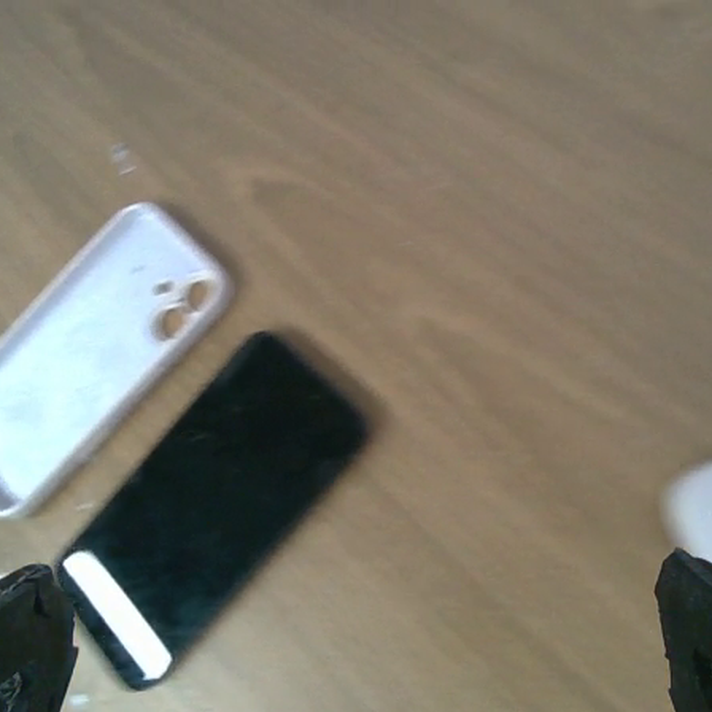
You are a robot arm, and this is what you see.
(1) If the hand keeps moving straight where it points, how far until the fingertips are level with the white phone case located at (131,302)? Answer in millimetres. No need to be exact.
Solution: Approx. 210 mm.
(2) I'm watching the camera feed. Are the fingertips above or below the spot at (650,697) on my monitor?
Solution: Above.
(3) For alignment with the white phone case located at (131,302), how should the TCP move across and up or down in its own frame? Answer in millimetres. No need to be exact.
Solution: Left: 110 mm; down: 24 mm.
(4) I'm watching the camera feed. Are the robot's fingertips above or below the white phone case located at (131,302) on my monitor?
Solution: Below.
